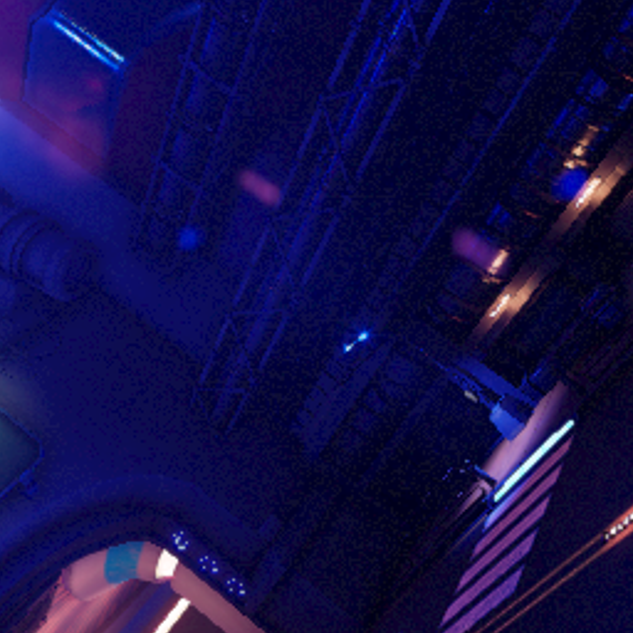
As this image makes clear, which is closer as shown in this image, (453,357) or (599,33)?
(599,33)

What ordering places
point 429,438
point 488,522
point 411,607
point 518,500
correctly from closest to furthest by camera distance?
point 518,500
point 488,522
point 411,607
point 429,438

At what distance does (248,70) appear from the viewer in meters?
28.4

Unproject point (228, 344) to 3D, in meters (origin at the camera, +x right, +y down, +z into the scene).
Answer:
(-3.75, 1.02, 35.30)

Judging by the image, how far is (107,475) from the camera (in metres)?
31.5

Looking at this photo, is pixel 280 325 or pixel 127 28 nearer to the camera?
pixel 280 325

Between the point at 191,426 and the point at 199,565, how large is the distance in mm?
6157

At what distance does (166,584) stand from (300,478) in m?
41.8

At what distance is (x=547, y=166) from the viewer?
21.7m

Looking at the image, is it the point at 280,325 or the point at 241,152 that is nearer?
the point at 280,325

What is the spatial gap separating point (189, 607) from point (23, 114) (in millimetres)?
48676

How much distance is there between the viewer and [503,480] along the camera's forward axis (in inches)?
936

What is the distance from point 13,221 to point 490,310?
19822 millimetres

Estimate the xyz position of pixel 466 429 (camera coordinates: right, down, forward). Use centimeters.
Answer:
(556, 393, 2953)

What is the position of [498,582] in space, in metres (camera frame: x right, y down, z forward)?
(4.12, 5.80, 18.46)

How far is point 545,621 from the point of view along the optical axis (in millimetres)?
14208

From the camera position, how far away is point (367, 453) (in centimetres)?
3293

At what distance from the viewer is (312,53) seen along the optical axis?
37.0 metres

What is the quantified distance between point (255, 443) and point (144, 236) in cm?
1051

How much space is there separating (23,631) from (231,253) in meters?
18.8

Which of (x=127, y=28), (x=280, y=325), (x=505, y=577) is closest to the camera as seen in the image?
(x=505, y=577)

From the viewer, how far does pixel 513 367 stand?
87.4 ft

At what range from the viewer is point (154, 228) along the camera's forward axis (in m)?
34.7
